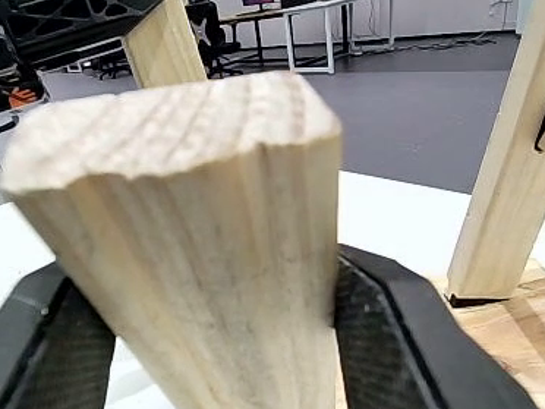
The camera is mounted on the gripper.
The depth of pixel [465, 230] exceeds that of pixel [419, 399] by 0.204 metres.
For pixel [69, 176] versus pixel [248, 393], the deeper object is pixel [248, 393].
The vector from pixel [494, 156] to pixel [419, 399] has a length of 0.207 metres.
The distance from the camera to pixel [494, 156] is 0.240 metres.
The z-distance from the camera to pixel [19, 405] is 0.057 metres.
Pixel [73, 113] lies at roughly 0.070 metres from the camera.
